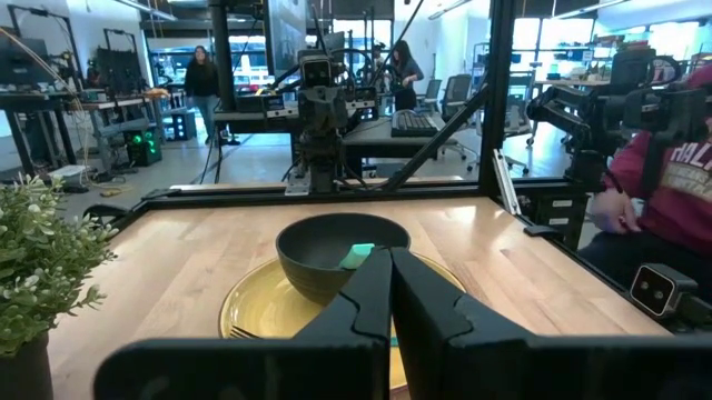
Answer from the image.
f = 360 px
- What distance separates the point at column 337, row 306 from the camera (cm)?
- Approximately 6.9 cm.
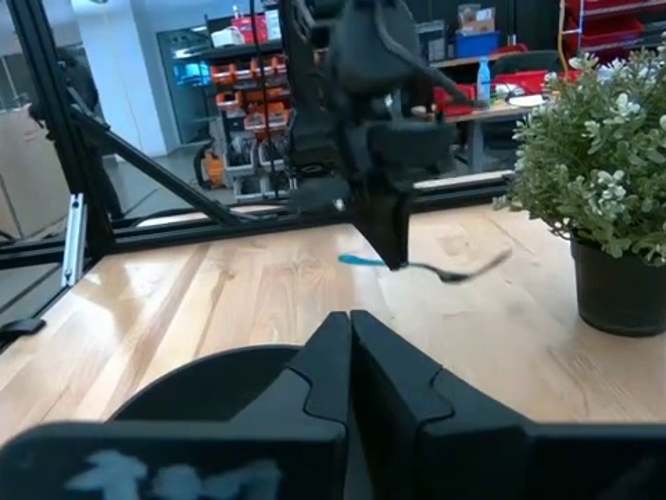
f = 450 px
- What distance separates the point at column 271, row 153 from the camera (cm)?
- Approximately 190.3 cm.
